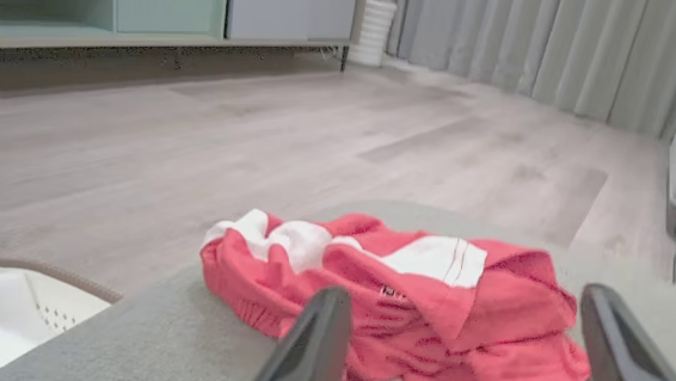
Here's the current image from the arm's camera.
point (610,158) camera depth	8.3 ft
farther target (point (553,32), point (143,233))	point (553,32)
est. distance point (100,80) to point (504,45)	8.1 ft
